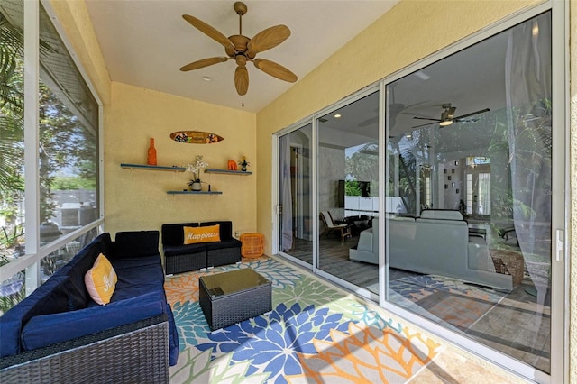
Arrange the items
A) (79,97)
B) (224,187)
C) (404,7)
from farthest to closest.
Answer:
(224,187) > (79,97) > (404,7)

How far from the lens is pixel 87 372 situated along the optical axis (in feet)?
3.41

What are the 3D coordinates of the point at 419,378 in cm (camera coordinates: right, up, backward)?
(91, -129, -158)

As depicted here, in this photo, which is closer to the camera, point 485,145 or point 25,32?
point 25,32

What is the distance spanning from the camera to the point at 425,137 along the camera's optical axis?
2.56 m

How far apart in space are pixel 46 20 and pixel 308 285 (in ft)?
12.2

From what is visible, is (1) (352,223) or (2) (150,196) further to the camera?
(2) (150,196)

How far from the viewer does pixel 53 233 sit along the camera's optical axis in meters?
1.91

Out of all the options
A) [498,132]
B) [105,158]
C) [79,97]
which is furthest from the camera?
[105,158]

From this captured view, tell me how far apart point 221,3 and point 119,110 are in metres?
2.79

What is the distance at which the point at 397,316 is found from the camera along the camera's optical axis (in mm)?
2311

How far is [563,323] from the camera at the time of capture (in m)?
1.42

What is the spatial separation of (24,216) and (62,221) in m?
0.83

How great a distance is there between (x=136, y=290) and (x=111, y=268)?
0.41 meters

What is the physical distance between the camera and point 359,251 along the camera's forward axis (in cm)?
334

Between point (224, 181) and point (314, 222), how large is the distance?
7.20 ft

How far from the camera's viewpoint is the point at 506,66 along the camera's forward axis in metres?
1.76

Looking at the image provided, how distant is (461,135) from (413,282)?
165 cm

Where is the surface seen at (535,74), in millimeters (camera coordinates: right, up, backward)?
(1716, 819, -1588)

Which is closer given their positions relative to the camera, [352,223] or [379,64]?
[379,64]

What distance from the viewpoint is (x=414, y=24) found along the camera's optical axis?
215 centimetres

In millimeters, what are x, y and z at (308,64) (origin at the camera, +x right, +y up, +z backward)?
(295, 1853, -3314)

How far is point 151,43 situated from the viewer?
2.83 meters
